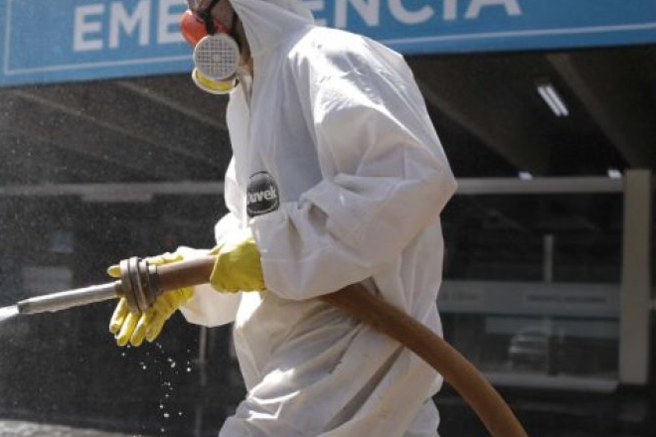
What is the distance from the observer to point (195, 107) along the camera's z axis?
1074cm

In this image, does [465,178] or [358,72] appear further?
[465,178]

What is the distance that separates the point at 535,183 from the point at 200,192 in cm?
456

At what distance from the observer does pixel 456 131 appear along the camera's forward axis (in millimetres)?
11730

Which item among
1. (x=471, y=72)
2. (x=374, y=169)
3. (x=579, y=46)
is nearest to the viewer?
(x=374, y=169)

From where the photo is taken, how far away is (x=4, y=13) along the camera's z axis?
337 inches

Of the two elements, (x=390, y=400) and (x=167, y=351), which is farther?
(x=167, y=351)

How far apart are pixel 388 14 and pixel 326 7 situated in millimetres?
491

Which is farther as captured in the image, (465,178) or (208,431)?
(465,178)

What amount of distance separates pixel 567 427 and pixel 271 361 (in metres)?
6.94

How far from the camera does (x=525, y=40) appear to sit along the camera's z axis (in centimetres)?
708

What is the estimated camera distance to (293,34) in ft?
6.91

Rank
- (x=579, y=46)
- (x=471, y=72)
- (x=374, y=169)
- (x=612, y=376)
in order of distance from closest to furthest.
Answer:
(x=374, y=169), (x=579, y=46), (x=471, y=72), (x=612, y=376)

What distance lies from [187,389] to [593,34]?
5.91 metres

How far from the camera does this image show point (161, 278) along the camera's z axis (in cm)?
192

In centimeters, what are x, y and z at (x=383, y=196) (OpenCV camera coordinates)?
(10, -4, 178)

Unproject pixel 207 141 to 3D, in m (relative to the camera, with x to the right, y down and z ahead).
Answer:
(-1.58, -1.01, 12.90)

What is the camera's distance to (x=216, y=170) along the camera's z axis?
14.5 m

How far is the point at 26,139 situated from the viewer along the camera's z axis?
514 inches

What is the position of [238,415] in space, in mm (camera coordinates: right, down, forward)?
(-180, 394, 1971)

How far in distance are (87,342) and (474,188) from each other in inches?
227

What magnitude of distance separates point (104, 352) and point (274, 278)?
11947 mm

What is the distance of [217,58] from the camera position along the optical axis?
2.13m
